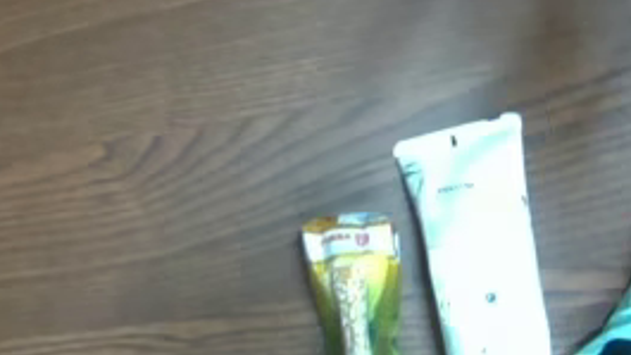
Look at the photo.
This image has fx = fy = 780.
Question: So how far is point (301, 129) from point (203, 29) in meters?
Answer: 0.099

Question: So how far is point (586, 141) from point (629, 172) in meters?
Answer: 0.029

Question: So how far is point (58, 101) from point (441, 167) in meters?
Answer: 0.263

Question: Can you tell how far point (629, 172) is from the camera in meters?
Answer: 0.496

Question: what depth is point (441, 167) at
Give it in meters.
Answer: 0.476

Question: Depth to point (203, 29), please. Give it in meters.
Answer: 0.528

